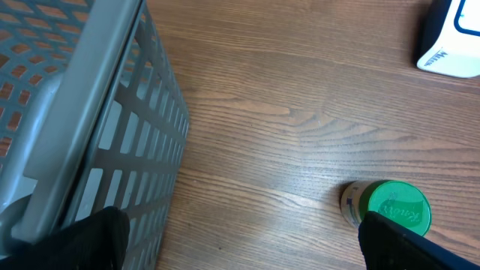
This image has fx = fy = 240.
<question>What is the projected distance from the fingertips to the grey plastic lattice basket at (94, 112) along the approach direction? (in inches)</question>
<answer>0.3 in</answer>
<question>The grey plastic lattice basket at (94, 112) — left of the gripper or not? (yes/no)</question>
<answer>yes</answer>
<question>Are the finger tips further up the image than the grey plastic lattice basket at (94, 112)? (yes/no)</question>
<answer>no</answer>
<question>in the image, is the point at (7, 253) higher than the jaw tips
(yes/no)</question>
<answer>no</answer>
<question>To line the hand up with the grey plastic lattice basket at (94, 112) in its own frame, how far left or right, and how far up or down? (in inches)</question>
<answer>left by 2.0 in; up by 1.7 in</answer>
